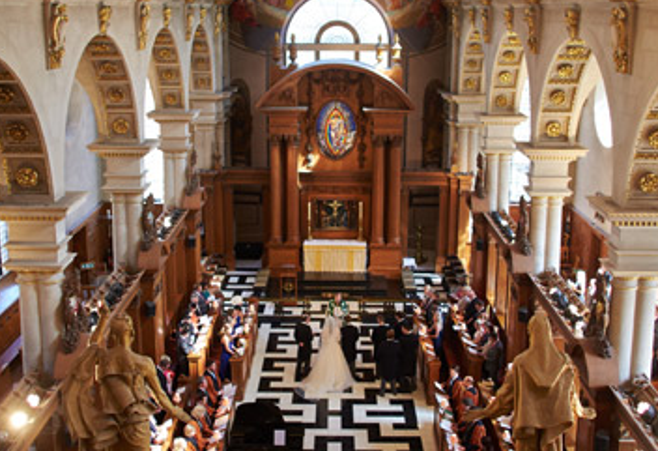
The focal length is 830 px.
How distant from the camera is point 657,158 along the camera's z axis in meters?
11.1

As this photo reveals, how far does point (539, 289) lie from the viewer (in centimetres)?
1636

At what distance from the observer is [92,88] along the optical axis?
50.8 ft

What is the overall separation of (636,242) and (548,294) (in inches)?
179

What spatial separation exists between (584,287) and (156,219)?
9.72 m

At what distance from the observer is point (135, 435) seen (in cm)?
709

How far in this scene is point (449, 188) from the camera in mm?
26314

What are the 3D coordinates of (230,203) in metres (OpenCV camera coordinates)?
(-3.17, -0.73, 26.70)

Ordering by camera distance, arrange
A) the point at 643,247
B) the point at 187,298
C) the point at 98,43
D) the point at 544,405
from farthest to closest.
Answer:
the point at 187,298 > the point at 98,43 > the point at 643,247 > the point at 544,405

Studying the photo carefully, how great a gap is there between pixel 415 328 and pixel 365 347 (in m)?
1.72

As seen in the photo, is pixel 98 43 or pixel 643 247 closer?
pixel 643 247

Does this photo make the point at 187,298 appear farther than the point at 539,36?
Yes

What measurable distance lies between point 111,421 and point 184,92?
562 inches

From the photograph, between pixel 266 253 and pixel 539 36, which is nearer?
pixel 539 36

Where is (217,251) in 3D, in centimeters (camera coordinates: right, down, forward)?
(-351, 81, 2611)

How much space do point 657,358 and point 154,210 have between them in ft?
35.2

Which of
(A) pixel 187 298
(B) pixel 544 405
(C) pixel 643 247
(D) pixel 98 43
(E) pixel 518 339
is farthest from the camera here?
(A) pixel 187 298

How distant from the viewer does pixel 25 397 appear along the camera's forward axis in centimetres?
1160

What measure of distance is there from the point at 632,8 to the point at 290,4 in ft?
57.0

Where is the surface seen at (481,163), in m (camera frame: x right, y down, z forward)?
(4.06, -1.65, 21.99)

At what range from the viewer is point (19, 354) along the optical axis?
17.2m

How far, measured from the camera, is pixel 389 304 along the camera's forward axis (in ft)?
75.0

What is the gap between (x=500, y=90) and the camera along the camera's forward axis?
1996 cm
